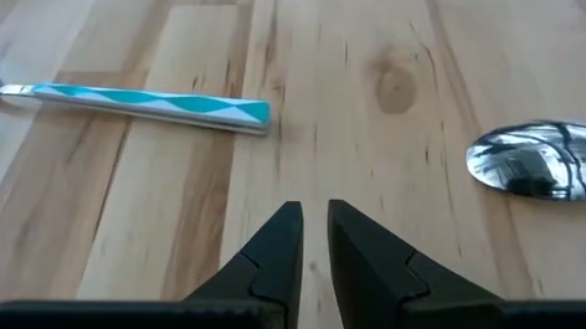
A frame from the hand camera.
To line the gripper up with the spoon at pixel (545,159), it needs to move eight centimetres to the right.
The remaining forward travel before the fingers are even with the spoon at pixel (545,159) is three centimetres.
